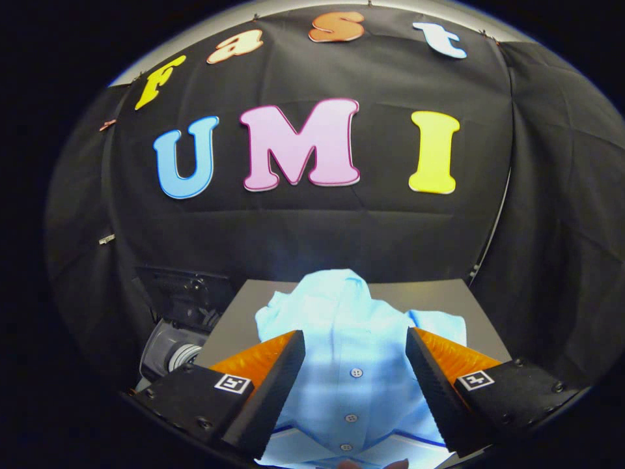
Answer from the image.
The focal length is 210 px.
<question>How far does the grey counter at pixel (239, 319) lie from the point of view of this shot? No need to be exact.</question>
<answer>Approximately 11 in.</answer>
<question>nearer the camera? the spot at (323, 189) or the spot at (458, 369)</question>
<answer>The spot at (458, 369) is closer.</answer>
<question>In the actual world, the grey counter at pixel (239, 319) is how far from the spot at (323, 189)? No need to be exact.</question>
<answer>Just about 18 in.</answer>
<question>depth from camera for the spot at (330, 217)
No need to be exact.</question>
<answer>Its depth is about 25 in.</answer>
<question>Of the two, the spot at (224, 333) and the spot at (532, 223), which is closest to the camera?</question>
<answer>The spot at (224, 333) sits closer.</answer>
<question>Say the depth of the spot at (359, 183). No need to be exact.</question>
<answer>23 in, roughly.</answer>
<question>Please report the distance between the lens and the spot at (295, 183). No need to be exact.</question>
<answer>Close to 24 in.</answer>
